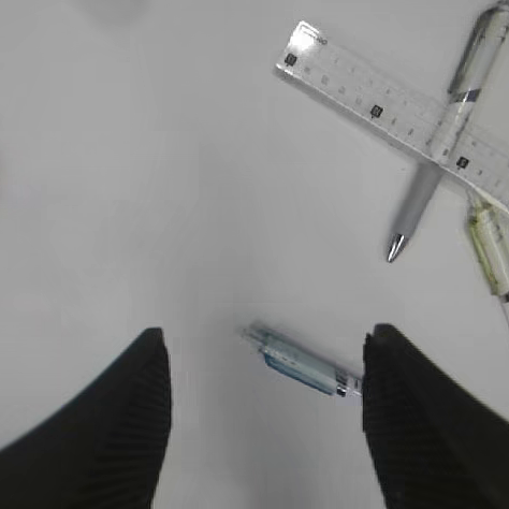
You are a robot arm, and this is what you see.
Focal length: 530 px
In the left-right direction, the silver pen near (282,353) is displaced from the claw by 11 mm right.
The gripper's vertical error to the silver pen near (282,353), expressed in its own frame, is 98 mm down.
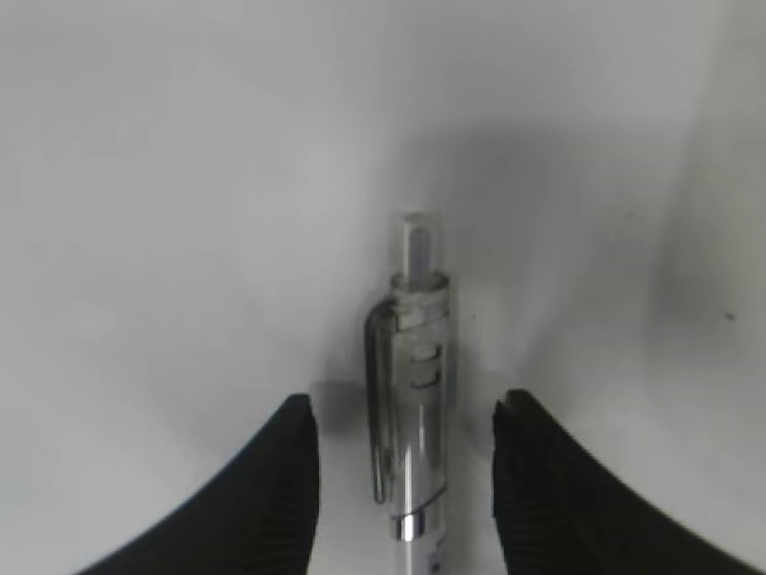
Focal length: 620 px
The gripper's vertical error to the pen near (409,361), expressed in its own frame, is 14 mm up.
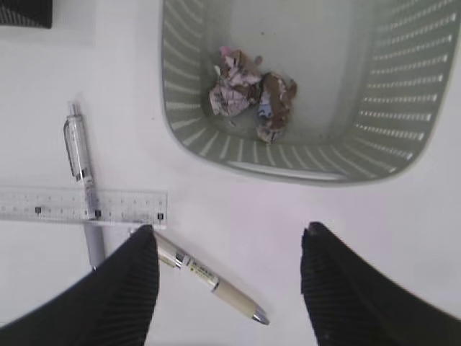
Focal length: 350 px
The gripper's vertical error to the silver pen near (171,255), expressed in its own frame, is 113 mm down.
